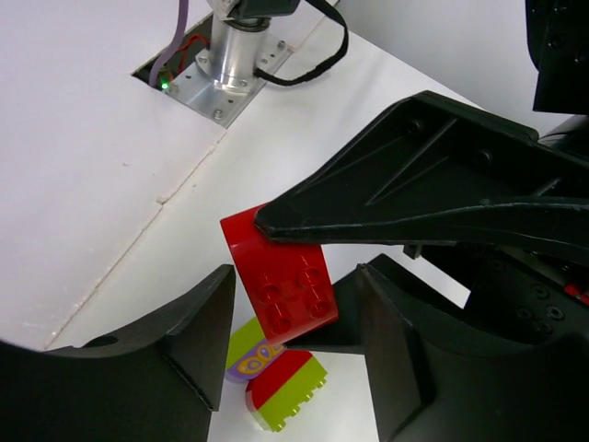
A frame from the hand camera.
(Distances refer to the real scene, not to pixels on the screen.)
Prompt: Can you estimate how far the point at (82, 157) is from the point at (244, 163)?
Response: approx. 16.4 centimetres

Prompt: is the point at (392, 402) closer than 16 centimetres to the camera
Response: yes

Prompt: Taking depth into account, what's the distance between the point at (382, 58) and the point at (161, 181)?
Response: approx. 44.9 centimetres

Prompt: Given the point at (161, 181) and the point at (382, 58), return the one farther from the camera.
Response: the point at (382, 58)

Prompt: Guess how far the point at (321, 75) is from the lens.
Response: approx. 54.4 centimetres

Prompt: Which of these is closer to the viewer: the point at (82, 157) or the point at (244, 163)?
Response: the point at (82, 157)

